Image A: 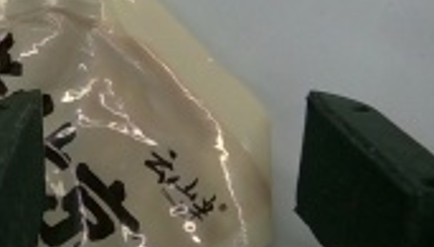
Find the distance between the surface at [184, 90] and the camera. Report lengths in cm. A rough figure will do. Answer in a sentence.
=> The depth of the surface at [184, 90] is 12 cm.
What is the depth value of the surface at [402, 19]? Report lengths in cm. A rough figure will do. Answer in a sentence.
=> From where the picture was taken, the surface at [402, 19] is about 15 cm away.
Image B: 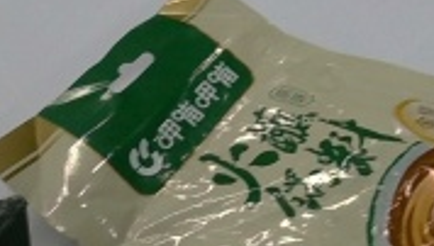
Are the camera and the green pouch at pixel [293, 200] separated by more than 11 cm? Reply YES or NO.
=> YES.
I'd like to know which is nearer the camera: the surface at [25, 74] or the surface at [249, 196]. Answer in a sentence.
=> From the camera's viewpoint, the closer of the surface at [25, 74] and the surface at [249, 196] is the surface at [249, 196].
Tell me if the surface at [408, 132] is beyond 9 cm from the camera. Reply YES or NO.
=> YES.
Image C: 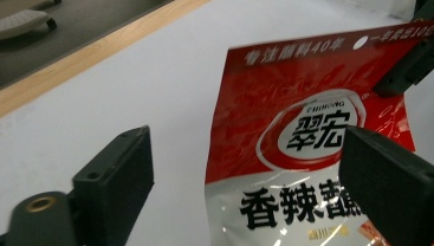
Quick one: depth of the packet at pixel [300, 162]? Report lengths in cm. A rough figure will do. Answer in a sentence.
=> Along the camera's viewing axis, the packet at pixel [300, 162] is 18 cm out.
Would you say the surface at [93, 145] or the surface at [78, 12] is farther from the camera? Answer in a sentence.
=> In terms of distance to the camera, between the surface at [93, 145] and the surface at [78, 12] the larger belongs to the surface at [78, 12].
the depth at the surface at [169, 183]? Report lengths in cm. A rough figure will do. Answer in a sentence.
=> The picture puts the surface at [169, 183] at a depth of 24 cm.
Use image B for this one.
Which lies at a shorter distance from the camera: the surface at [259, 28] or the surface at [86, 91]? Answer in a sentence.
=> Of the two, the surface at [259, 28] and the surface at [86, 91], the one nearest the camera is the surface at [86, 91].
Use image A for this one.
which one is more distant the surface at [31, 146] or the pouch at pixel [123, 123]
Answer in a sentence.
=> As for the surface at [31, 146] and the pouch at pixel [123, 123], the farther away is the pouch at pixel [123, 123].
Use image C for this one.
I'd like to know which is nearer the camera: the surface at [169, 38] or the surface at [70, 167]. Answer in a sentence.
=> Between the surface at [169, 38] and the surface at [70, 167], the one closer to the camera is the surface at [70, 167].
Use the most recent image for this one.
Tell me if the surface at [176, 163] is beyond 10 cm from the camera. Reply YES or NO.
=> YES.
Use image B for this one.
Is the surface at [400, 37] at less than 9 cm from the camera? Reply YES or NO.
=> NO.
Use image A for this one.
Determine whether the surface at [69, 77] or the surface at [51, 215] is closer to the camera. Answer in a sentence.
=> The nearer to the camera, of the surface at [69, 77] and the surface at [51, 215], is the surface at [51, 215].
